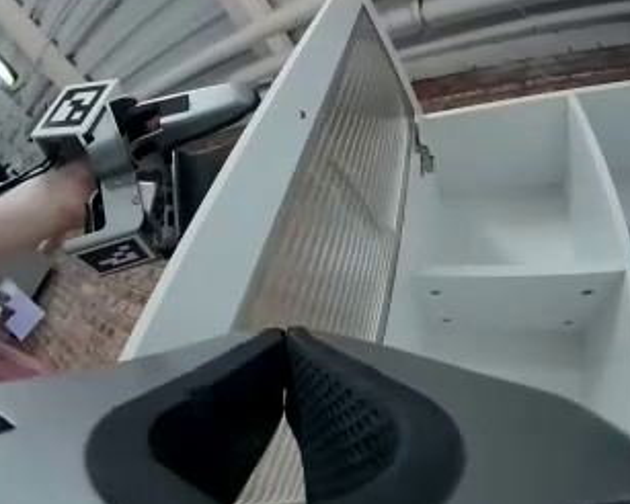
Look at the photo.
Query: What distance separates the surface at (245, 37) from the camera, in m? Digits only.
Result: 1.157
Query: From where this photo was taken, how far away is the surface at (202, 42), in m? Digits only.
Result: 1.654
Query: What is the Euclidean distance between the surface at (409, 35) and the surface at (487, 187), in m? Digits only.
Result: 0.769
Query: Which has more distance from the camera: the surface at (409, 35) or the surface at (487, 187)?
Result: surface at (409, 35)
Query: Depth of the surface at (122, 179) from the viewer, in m? Digits only.
Result: 0.197
Query: Camera-to-surface at (417, 23) range, in m? Digits only.
Result: 0.916
Query: Is distance camera to the surface at (111, 148) smaller than 0.08 metres?
Result: no
Query: Using depth, how far is the surface at (245, 37) from the surface at (122, 179), in m? Digits only.
Result: 1.339
